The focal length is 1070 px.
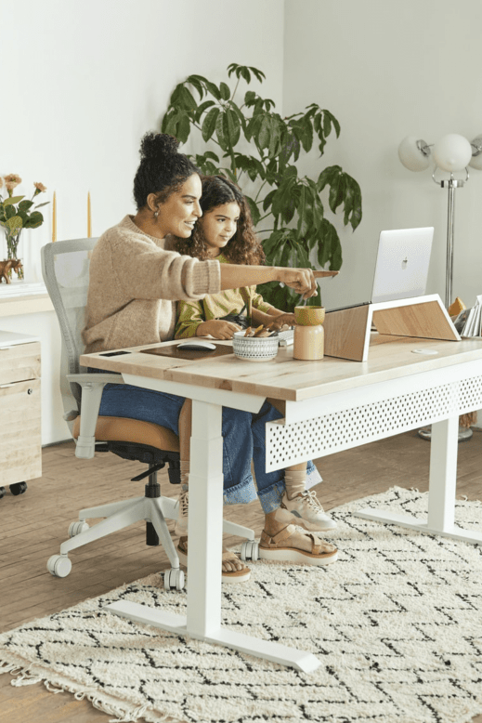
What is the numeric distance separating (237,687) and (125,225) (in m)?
1.33

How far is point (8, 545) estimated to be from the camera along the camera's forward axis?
338cm

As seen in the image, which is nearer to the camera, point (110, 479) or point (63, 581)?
point (63, 581)

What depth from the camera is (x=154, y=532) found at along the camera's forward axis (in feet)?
11.0

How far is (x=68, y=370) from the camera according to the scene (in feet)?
10.1

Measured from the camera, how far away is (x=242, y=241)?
136 inches

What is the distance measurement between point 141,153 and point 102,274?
39 cm

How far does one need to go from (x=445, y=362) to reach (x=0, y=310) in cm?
187

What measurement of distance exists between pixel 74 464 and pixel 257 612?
5.50 ft

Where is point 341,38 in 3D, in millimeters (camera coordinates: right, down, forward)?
(512, -1649, 5429)

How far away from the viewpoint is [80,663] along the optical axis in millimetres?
2545

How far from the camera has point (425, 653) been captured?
8.71ft

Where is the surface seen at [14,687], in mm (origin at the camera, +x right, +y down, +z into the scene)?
(-518, 744, 2441)

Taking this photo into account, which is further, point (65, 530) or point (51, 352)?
point (51, 352)

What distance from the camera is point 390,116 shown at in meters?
5.32

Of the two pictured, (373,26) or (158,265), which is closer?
(158,265)

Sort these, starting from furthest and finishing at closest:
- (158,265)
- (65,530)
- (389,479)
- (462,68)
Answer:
(462,68), (389,479), (65,530), (158,265)

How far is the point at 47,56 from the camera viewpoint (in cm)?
446

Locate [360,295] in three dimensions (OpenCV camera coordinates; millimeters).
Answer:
(622, -340, 5544)

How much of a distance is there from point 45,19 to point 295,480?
7.75 feet

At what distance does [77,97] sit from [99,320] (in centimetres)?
190

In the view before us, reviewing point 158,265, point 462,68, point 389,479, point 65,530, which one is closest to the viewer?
point 158,265

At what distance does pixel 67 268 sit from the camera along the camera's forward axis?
10.1 feet
